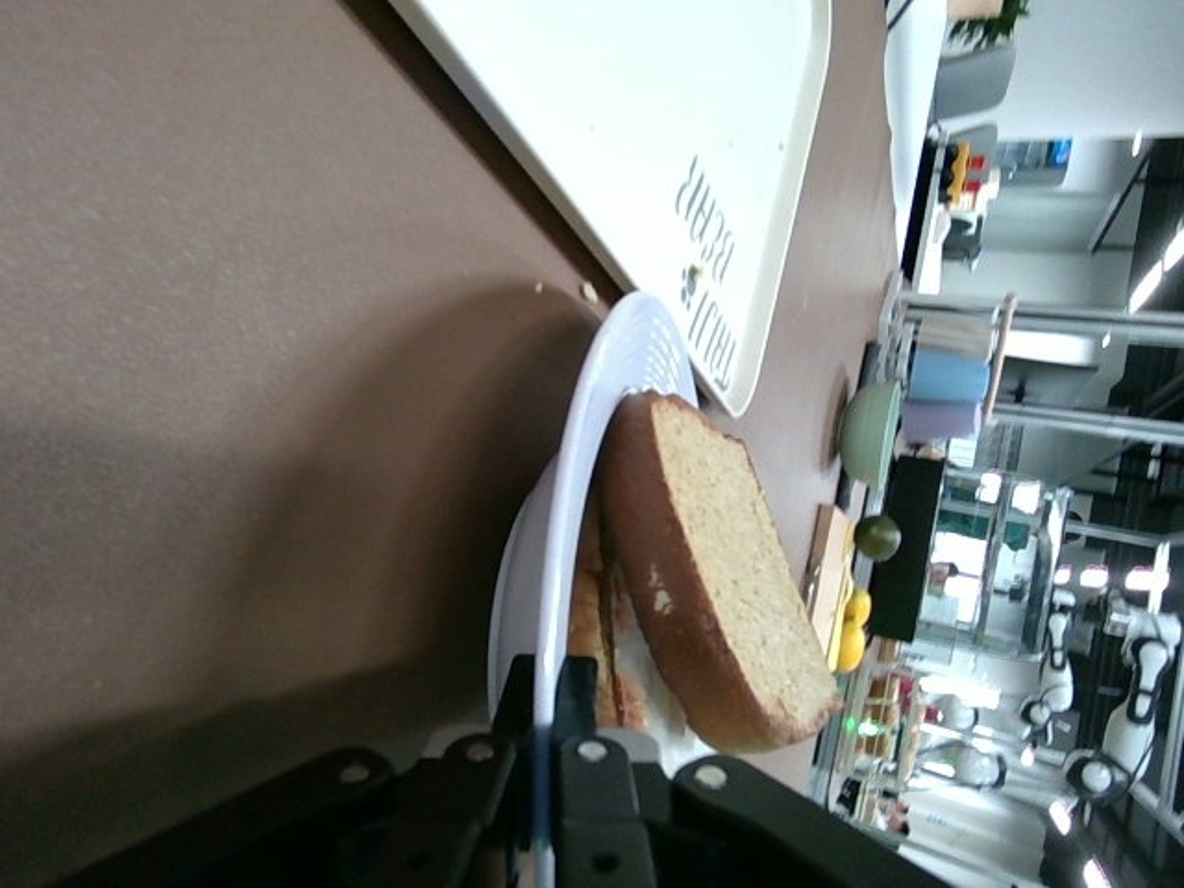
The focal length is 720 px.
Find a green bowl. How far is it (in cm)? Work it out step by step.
Pixel: (874, 411)
Edge pixels: (859, 479), (876, 383)
Apparent size = √((876 - 859)² + (479 - 383)²) = 97 px
Physical size ≈ 11.7 cm
Distance = focal length · physical size / apparent size = 720 · 11.7 / 97 = 86.8 cm
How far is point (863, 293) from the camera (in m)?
0.87
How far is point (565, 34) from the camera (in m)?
0.20
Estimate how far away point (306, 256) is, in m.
0.14
